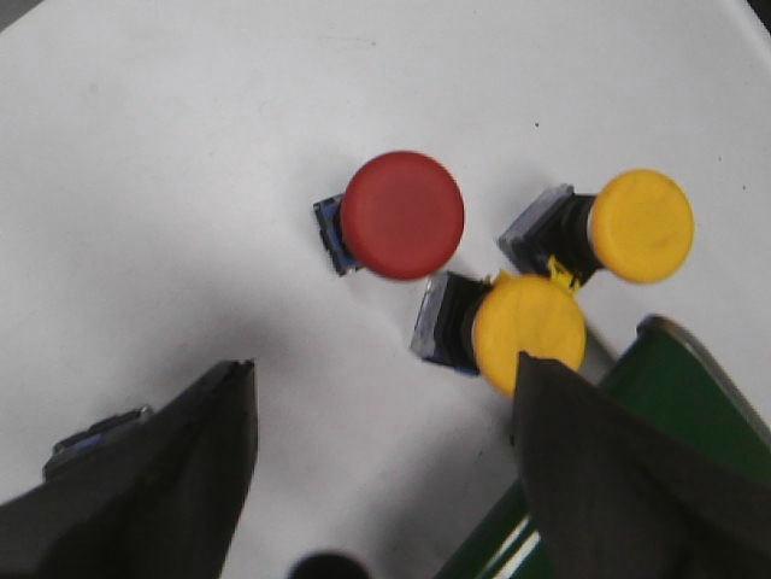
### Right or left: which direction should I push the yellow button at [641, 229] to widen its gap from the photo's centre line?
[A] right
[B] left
A

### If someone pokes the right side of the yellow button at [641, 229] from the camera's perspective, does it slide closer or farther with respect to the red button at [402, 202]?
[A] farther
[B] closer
B

